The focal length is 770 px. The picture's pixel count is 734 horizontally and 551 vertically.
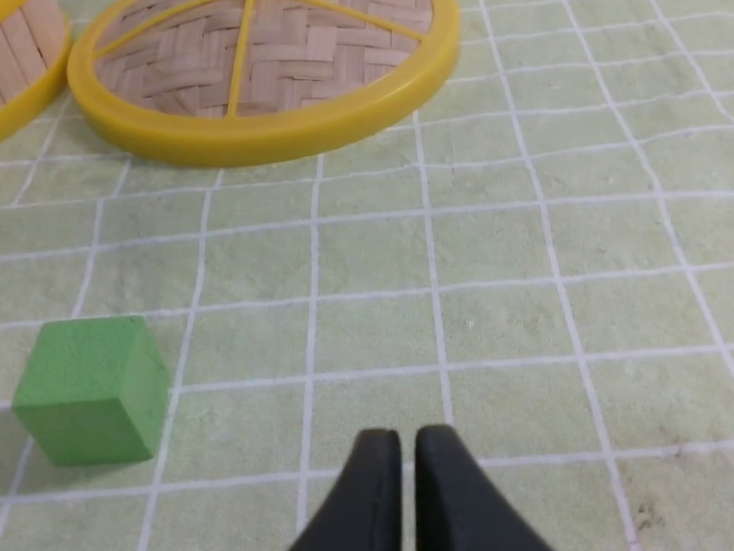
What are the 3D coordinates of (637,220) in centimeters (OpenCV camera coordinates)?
(11.1, -2.2, 31.7)

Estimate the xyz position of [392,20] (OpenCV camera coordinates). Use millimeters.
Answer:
(14, -138, 421)

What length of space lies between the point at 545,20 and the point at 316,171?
18.2cm

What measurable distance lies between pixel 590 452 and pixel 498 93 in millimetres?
218

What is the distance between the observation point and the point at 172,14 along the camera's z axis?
1.416ft

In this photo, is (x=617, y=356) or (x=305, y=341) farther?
(x=305, y=341)

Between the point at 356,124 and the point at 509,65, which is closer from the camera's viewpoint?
the point at 356,124

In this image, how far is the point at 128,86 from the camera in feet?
1.32

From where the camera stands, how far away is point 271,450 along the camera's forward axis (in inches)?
10.07

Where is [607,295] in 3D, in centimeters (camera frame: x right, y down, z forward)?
(9.0, 0.7, 29.0)

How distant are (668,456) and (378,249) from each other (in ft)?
0.45

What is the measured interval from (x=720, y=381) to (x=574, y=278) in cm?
6.5

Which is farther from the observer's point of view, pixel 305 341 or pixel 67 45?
pixel 67 45

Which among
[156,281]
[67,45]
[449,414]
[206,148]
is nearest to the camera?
[449,414]

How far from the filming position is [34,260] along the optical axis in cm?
33.9

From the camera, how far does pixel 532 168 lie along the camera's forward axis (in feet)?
1.15

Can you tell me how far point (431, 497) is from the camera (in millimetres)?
93

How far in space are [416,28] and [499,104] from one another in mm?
67

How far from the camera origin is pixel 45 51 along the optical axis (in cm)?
43.3

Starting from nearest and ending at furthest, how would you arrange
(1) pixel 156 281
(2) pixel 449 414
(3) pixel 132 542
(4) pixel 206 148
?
1. (3) pixel 132 542
2. (2) pixel 449 414
3. (1) pixel 156 281
4. (4) pixel 206 148

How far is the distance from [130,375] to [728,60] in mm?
335

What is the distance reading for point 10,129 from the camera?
415mm

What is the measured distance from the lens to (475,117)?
0.39 metres
